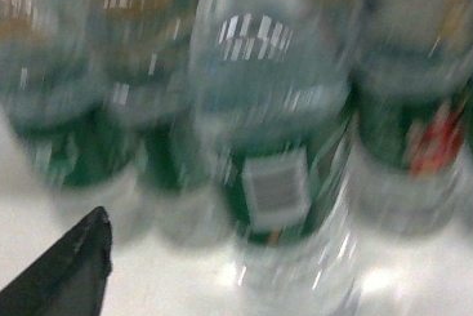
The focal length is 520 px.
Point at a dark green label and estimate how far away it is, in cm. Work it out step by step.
Location: (410, 136)
Endpoints: (359, 132), (462, 134)
Span in the image = √((462 - 359)² + (134 - 132)²) = 103 px
Real span ≈ 5.4 cm
Distance = focal length × real span / span in the image = 520 × 5.4 / 103 = 27.3 cm
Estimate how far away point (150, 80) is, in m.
0.247
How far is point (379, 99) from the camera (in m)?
0.256
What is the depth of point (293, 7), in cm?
17.3
